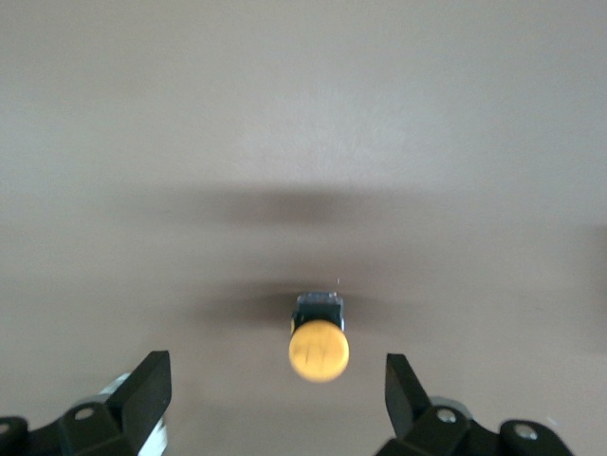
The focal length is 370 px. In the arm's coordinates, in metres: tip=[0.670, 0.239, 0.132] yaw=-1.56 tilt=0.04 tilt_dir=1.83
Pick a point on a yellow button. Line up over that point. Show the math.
Yellow button: pixel (319, 347)
Where the gripper would land: (298, 282)
Offset right in the image ≈ 0.017 m
Offset up in the image ≈ -0.023 m
Image right, in the arm's axes = (cos(yaw), sin(yaw)) = (cos(-1.56), sin(-1.56)) = (0.011, -1.000)
Image up, in the arm's axes = (-sin(yaw), cos(yaw)) = (1.000, 0.011)
Move = offset right × image right + offset up × image up = 0.017 × (0.011, -1.000) + (-0.023) × (1.000, 0.011) = (-0.023, -0.017) m
Target = tip + move = (0.670, 0.239) + (-0.023, -0.017) = (0.647, 0.222) m
Length of the move = √((-0.023)² + (-0.017)²) = 0.029 m
Lined up to begin with (within 0.02 m)? 0.029 ≥ 0.02, so no
